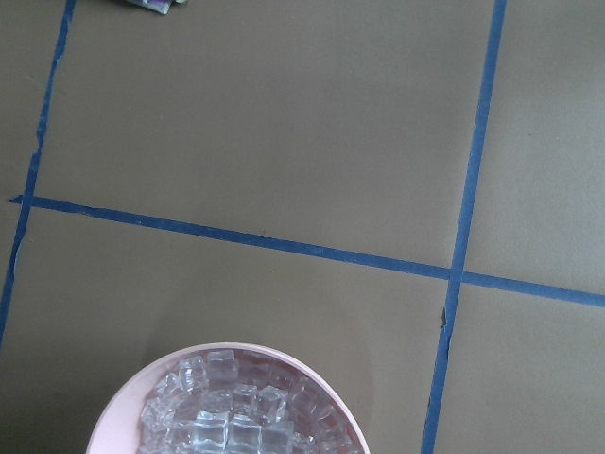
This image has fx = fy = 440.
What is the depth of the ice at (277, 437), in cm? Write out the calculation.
Physical span ≈ 2.3 cm
Endpoints: (261, 437), (291, 437)
Apparent span = 291 - 261 = 30 px
Distance = focal length · physical span / apparent span = 440 · 2.3 / 30 = 33.7 cm
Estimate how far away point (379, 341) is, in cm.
38.4
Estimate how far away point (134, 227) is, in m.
0.41
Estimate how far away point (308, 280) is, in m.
0.39
